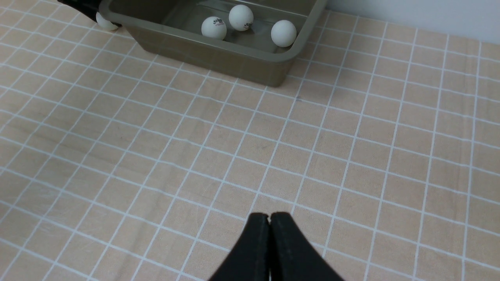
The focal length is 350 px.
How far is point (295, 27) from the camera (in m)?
0.588
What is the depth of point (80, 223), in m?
0.432
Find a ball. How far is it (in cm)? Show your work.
Position in the image: (283, 31)
Edges: (283, 20), (283, 47)
Span in the image = 47 - 20 = 27 px
Actual span ≈ 4.0 cm
Depth = focal length * actual span / span in the image = 350 * 4.0 / 27 = 51.9 cm
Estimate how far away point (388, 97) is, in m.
0.505
